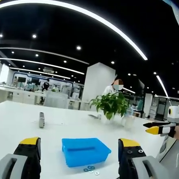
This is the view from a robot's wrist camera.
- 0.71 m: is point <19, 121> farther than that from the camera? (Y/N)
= N
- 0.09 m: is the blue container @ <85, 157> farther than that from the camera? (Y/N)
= Y
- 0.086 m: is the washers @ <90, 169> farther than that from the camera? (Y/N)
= Y
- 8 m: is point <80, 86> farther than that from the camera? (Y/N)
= N
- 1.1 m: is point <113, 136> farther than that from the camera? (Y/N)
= N
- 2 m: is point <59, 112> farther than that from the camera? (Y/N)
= N
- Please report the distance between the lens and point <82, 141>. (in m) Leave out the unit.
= 0.323
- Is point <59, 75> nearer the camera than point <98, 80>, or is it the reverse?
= point <98, 80>
